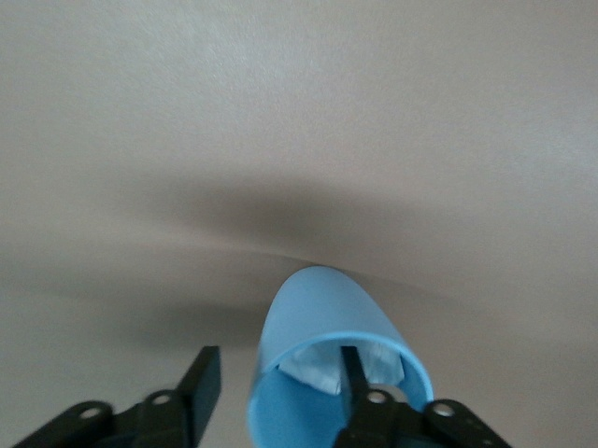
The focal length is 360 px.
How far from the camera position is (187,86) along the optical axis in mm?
208

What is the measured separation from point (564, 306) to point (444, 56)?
21.1cm

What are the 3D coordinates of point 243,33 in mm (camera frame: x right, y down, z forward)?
(-33, -110, 203)

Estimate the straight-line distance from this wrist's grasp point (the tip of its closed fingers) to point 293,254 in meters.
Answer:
0.090

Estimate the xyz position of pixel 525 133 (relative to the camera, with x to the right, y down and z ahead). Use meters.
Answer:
(0.147, -0.062, 0.236)

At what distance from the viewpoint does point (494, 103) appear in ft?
0.749

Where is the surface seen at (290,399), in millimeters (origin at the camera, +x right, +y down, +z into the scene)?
(-6, 94, 197)

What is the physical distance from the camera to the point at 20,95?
20.0cm

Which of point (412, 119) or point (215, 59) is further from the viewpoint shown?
point (412, 119)

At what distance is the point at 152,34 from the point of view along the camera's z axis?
19.9 cm

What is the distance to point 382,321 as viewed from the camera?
17.5 centimetres

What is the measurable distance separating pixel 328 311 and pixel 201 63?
0.506 ft

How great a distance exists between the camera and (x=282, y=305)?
0.658ft

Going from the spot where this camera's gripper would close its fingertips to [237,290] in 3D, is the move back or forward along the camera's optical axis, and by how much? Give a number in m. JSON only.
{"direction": "forward", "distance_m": 0.081}

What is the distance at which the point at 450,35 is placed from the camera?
0.215 meters

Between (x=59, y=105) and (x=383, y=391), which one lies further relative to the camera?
(x=59, y=105)

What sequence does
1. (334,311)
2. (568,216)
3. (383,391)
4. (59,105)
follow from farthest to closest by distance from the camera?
1. (568,216)
2. (59,105)
3. (334,311)
4. (383,391)

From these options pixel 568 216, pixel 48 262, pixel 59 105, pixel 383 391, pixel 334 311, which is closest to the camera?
pixel 383 391

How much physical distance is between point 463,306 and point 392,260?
69 mm

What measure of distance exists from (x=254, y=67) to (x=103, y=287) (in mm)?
170

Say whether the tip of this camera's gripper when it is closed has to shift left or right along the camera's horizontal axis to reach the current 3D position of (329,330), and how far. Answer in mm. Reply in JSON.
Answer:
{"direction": "right", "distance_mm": 22}

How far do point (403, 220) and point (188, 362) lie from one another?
181 mm

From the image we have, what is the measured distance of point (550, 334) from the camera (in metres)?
0.283

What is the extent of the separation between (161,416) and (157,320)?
15.3 cm

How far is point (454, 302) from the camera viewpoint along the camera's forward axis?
26.6cm

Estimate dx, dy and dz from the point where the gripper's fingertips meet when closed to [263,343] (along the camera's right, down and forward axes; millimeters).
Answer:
(-8, -8, 6)

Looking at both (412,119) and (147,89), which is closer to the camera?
(147,89)
